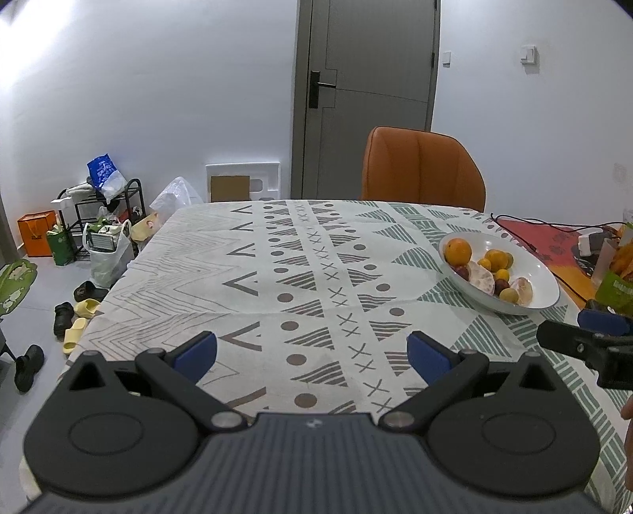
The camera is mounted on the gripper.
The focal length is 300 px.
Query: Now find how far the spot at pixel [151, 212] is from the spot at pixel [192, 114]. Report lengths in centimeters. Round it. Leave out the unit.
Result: 70
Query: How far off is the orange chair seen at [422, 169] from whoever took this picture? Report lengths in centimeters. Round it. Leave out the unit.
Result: 90
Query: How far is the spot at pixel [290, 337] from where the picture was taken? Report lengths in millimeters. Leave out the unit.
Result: 293
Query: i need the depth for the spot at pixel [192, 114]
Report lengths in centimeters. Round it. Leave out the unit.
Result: 149
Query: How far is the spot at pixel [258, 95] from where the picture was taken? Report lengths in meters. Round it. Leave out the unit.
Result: 1.50
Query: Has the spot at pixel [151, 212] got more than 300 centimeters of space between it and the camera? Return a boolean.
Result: False
